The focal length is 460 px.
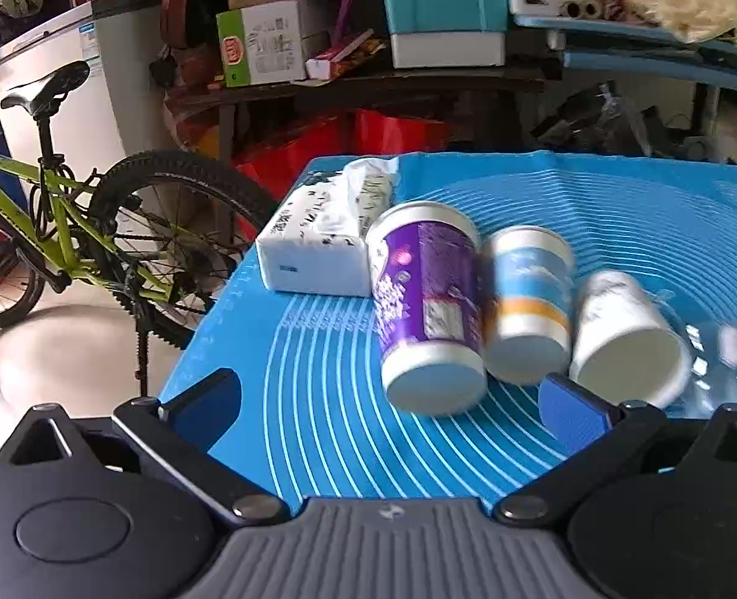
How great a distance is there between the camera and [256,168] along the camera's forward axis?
1.066 meters

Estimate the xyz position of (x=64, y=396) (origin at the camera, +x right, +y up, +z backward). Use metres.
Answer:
(-0.702, -0.236, -0.861)

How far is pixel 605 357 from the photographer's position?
0.208 m

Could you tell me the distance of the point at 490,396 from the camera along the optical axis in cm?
25.1

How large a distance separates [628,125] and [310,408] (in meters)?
0.929

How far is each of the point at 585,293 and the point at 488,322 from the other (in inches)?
2.53

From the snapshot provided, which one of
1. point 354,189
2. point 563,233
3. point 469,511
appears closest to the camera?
point 469,511

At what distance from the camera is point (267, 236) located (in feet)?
1.064

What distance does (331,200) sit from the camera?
1.136ft

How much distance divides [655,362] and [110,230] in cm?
76.6

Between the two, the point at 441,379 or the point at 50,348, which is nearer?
the point at 441,379

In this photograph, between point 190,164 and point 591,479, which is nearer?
point 591,479

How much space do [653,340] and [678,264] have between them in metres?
0.176

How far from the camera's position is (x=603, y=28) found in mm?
717

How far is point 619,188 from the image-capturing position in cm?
43.2

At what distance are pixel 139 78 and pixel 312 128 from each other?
53.6cm

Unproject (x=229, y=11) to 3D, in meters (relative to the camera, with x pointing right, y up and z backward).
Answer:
(-0.341, 0.673, -0.886)

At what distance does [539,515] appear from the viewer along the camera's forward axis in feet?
0.195

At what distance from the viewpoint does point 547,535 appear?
55mm

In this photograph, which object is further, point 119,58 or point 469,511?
point 119,58

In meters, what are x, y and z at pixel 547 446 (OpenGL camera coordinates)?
(0.094, -0.079, -0.219)

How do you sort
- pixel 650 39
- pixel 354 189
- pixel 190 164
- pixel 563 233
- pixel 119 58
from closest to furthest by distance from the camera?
pixel 354 189 < pixel 563 233 < pixel 190 164 < pixel 650 39 < pixel 119 58

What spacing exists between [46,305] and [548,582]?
149.4cm
